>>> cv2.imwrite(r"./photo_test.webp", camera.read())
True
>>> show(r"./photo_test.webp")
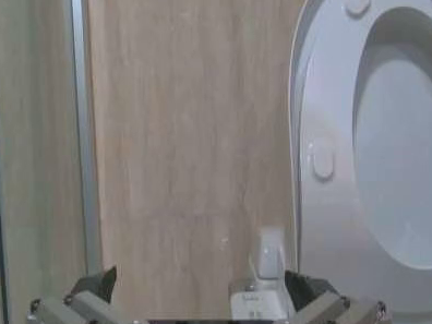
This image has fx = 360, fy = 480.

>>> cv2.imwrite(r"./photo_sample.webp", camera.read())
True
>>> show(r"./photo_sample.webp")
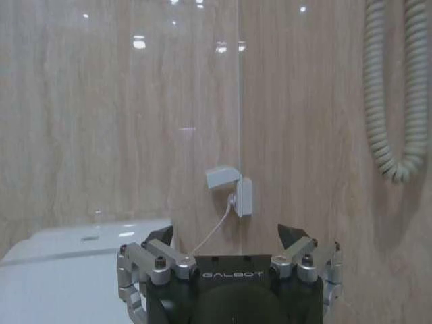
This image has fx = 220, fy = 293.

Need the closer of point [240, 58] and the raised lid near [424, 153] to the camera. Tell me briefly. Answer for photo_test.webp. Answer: The raised lid near [424, 153] is the nearer one.
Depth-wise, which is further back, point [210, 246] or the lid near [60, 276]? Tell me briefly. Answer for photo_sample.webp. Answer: Point [210, 246] is more distant.
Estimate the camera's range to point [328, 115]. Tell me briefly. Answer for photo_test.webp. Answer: Maybe 555 mm.
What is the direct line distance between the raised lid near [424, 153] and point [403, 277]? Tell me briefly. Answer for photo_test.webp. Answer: Roughly 184 mm.
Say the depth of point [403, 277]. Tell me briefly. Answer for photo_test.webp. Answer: Close to 511 mm.
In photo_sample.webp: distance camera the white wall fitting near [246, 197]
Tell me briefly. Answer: 716 mm from the camera.
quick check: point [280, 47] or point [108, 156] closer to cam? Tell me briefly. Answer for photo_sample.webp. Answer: Point [280, 47].
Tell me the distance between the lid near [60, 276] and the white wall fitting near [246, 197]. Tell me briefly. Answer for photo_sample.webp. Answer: Best guess: 506 mm.
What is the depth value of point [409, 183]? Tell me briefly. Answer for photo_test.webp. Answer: It's about 604 mm away.
